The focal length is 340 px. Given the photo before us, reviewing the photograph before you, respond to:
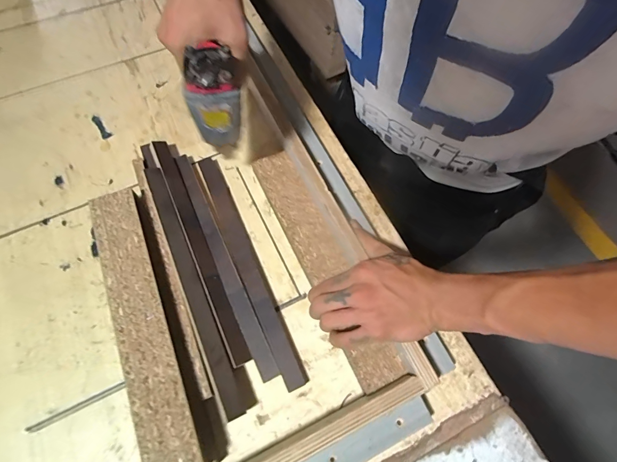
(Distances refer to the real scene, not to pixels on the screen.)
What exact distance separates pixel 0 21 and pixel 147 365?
0.660 m

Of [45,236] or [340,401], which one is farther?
[45,236]

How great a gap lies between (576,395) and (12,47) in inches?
66.81

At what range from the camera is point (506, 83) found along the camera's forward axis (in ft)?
0.618

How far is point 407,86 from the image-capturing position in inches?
9.30

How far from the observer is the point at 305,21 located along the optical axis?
147.6 centimetres

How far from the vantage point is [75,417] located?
34.3 cm

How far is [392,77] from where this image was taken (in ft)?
0.790

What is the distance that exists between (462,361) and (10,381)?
0.485 meters

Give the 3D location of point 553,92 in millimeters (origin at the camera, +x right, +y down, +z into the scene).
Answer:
(132, -75, 182)

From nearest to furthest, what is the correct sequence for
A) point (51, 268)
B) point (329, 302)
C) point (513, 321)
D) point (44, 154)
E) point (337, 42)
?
point (513, 321), point (329, 302), point (51, 268), point (44, 154), point (337, 42)

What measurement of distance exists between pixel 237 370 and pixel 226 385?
1.8 centimetres

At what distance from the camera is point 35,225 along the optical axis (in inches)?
16.75

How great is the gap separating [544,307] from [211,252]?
13.08 inches

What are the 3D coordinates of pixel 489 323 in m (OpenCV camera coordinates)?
(0.153, 0.078, 0.284)

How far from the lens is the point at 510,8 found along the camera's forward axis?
0.481 ft

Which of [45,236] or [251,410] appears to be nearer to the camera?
[251,410]

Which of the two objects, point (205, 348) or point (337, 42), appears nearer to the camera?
point (205, 348)

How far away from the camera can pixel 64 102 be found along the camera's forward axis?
1.657 ft

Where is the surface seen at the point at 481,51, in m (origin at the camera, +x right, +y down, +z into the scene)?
(0.090, -0.093, 0.174)

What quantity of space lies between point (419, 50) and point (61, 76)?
57.3cm

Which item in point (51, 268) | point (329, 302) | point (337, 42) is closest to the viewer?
point (329, 302)

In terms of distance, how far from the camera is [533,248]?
126.2cm
